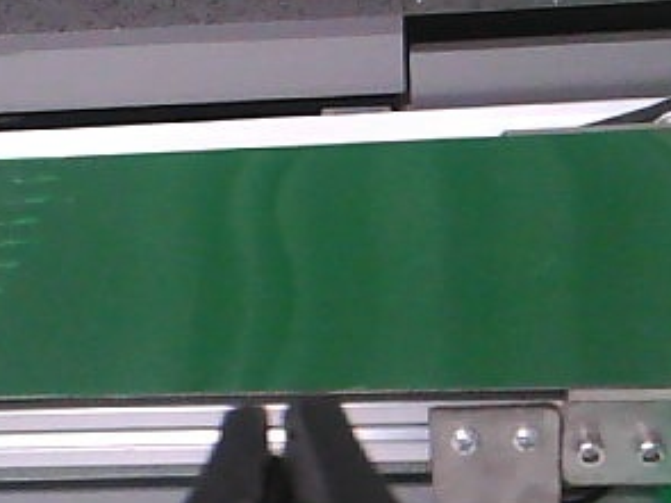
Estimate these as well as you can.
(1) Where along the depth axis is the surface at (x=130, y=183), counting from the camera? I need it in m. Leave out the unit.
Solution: 0.40
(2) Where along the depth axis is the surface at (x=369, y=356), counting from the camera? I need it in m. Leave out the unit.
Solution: 0.31
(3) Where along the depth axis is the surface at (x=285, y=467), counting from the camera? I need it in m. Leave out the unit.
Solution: 0.10
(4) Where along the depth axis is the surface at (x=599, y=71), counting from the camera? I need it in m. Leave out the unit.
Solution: 0.58
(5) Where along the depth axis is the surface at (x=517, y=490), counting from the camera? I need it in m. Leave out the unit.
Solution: 0.30
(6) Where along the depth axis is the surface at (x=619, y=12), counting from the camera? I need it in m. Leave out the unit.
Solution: 0.58
